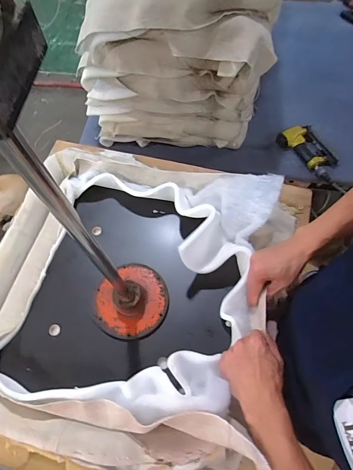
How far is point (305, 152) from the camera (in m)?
1.11
